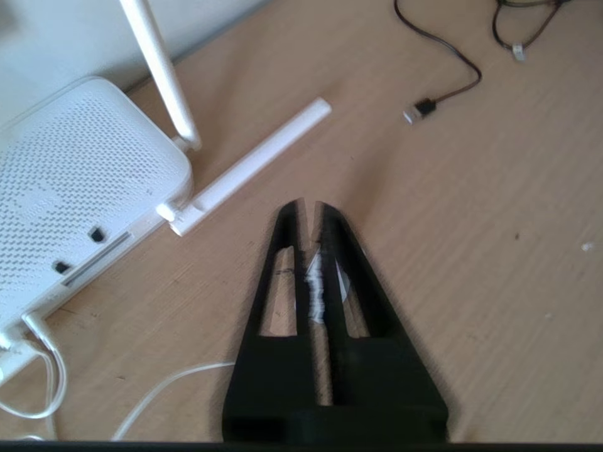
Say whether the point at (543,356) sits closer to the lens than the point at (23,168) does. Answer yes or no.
no
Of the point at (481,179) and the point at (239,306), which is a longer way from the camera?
The point at (481,179) is the more distant one.
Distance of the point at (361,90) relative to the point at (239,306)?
I get 23.3 cm.
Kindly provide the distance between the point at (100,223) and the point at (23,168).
Around 7.0 cm.
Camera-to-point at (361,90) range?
39.0 cm or so.
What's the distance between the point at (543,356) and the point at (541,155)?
They're about 18.4 cm apart.
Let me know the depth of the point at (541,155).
Close to 39.0 cm.
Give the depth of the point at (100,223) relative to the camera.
About 27.1 cm from the camera.
